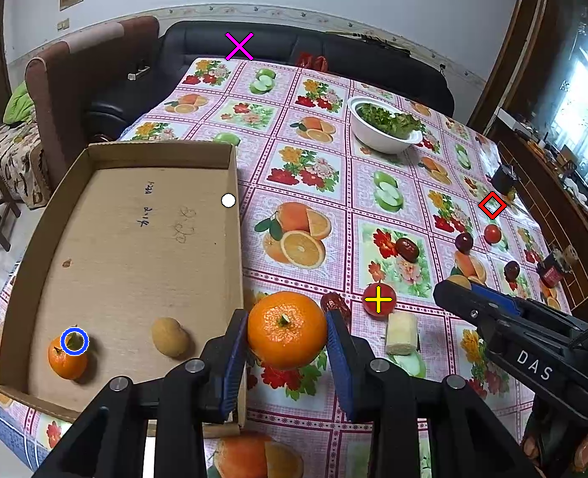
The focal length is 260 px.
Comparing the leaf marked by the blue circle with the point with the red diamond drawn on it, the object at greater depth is the point with the red diamond drawn on it.
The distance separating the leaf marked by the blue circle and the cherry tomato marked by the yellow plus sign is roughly 24.9 cm.
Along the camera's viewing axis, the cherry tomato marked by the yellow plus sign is 21.6 cm out.
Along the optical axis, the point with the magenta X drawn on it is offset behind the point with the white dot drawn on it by 87.6 cm.
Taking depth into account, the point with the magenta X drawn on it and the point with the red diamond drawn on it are 143.4 cm apart.
